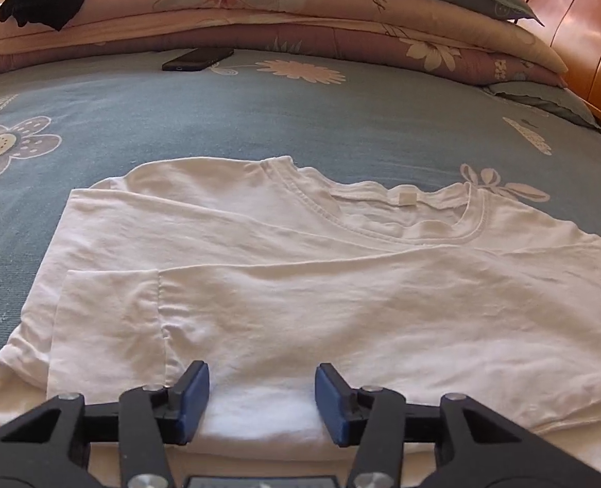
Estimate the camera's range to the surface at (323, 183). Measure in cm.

30.2

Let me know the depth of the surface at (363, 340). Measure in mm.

182

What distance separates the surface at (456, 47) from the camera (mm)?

790

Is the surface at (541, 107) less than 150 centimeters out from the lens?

Yes.

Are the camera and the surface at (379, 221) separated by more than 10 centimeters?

Yes.

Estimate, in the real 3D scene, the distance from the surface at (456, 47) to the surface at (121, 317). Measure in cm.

93.5

